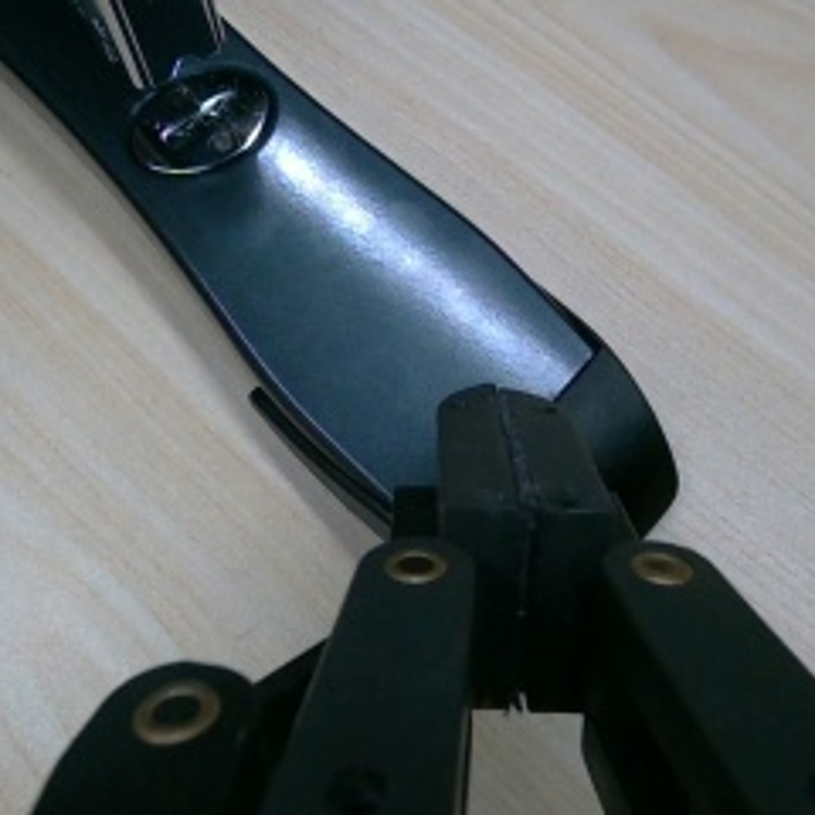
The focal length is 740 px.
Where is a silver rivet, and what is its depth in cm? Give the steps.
Location: (198, 117)
Edges: (134, 140), (272, 102)
Size in pixels = √((272 − 134)² + (140 − 102)²) = 143 px
Physical size ≈ 2.6 cm
Depth = focal length × physical size ÷ size in pixels = 740 × 2.6 ÷ 143 = 13.5 cm
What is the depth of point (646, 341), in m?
0.140
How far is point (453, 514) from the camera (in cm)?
7.5
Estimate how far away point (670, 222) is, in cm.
15.0
